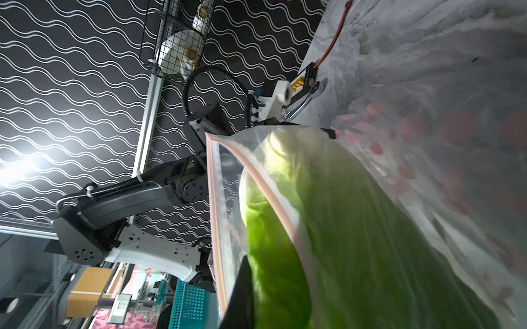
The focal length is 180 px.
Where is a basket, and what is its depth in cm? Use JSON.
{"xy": [189, 307], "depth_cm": 73.1}
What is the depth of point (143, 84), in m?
0.556
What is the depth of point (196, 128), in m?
0.313
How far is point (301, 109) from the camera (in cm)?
48.8
